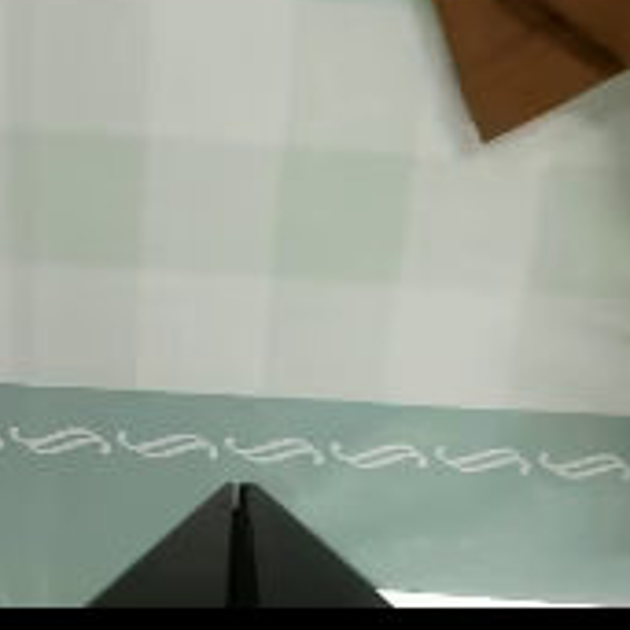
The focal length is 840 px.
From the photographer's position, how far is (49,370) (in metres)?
0.27

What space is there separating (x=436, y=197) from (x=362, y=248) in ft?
0.09

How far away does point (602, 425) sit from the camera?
31.0cm

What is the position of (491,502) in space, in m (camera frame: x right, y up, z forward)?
(0.064, -0.068, 0.313)

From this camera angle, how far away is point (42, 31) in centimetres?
24.0

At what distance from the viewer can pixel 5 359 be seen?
0.27m

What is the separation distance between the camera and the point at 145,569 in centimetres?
14.0

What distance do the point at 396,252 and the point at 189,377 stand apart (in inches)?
3.12

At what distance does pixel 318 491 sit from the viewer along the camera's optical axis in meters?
0.30

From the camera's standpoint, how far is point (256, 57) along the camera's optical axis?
0.25 m

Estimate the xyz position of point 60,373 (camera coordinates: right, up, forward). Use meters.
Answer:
(-0.084, -0.019, 0.272)

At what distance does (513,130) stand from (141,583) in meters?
0.19

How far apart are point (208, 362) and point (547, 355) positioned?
0.379 ft

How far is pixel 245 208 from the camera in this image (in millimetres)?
265

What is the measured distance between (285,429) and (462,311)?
2.82 inches

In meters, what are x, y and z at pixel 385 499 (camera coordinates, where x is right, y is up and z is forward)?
(0.025, -0.067, 0.306)

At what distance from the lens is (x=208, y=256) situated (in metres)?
0.27

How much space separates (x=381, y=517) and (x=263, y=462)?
0.05m
